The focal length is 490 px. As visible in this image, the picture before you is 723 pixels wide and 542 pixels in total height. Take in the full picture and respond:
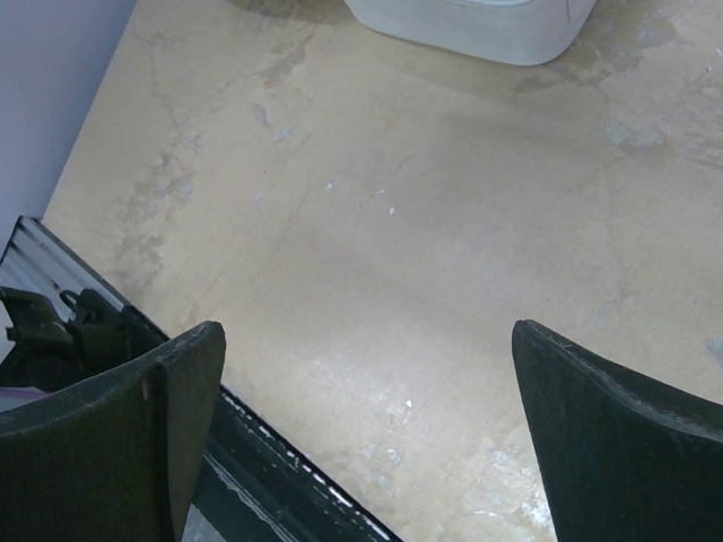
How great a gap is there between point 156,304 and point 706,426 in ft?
1.851

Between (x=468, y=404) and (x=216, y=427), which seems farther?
(x=216, y=427)

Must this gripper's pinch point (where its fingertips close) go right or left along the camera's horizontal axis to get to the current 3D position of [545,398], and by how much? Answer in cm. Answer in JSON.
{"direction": "right", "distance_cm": 4.5}

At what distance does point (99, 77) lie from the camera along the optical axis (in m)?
0.685

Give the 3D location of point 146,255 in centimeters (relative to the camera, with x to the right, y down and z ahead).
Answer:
(-25.0, -1.8, 57.6)

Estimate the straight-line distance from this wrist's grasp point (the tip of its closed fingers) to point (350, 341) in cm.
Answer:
29.0

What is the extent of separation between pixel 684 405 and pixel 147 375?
101 millimetres

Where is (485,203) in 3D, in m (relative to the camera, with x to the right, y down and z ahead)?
(0.100, -0.054, 0.396)

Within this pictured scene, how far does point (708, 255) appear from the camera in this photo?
1.049 feet

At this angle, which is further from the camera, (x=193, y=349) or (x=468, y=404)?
(x=468, y=404)

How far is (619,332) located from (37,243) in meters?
0.713

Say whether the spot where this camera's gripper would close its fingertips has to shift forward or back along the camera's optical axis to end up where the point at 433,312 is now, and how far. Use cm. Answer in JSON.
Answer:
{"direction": "forward", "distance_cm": 25.5}

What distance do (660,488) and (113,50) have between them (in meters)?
0.794

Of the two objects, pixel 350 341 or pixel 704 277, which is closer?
pixel 704 277

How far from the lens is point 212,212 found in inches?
21.07

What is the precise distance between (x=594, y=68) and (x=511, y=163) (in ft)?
0.303

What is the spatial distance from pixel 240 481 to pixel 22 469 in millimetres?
443

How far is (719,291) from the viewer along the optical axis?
0.314 m

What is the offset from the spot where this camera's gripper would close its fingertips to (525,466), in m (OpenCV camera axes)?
(0.119, 0.127, 0.205)

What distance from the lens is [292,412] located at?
1.493 feet

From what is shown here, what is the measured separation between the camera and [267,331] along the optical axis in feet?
1.577

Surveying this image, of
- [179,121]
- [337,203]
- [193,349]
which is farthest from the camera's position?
[179,121]

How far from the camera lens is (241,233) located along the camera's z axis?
0.512 metres

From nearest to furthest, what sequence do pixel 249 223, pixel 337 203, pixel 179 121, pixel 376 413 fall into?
pixel 376 413, pixel 337 203, pixel 249 223, pixel 179 121

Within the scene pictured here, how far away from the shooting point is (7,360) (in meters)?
0.425

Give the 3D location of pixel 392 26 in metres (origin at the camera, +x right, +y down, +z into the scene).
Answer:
(0.028, -0.216, 0.435)

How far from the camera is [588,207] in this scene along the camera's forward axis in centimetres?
35.9
